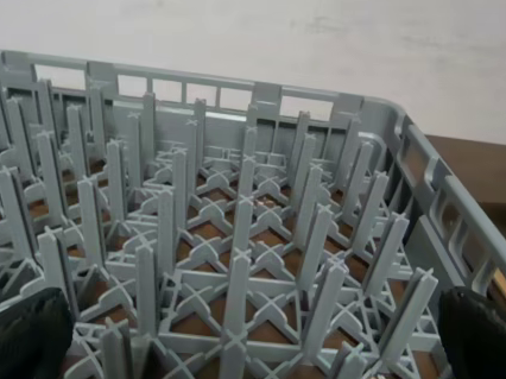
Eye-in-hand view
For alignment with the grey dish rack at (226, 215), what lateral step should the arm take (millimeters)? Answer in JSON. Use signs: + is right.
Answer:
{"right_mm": -24}
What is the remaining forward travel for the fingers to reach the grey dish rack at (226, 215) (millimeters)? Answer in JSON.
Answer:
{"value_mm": 248}
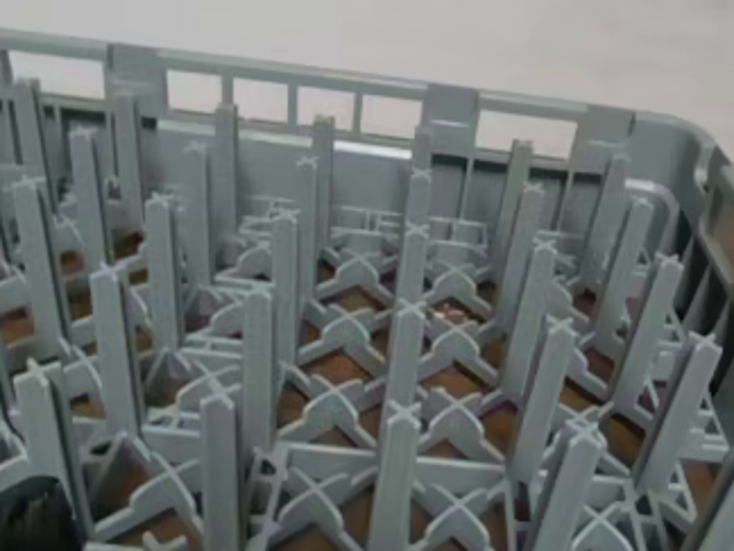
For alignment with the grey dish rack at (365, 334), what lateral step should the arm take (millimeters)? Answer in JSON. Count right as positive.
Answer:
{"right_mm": -26}
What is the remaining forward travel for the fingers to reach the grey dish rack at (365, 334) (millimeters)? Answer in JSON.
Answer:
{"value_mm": 237}
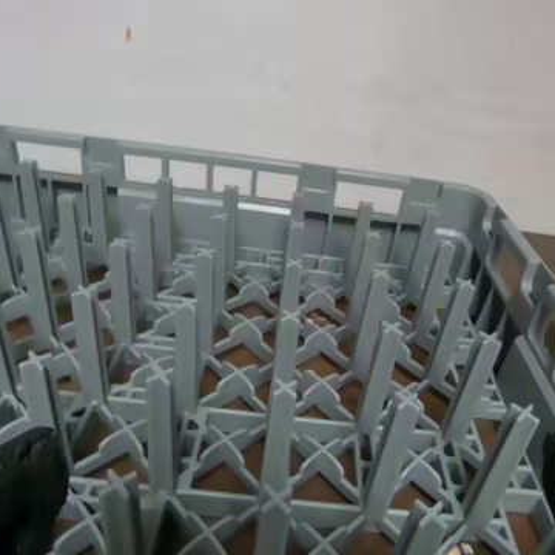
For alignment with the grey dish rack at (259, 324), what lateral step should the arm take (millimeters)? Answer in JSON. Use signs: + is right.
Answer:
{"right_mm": -30}
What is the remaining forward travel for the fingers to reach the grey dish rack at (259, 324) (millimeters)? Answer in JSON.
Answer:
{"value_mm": 251}
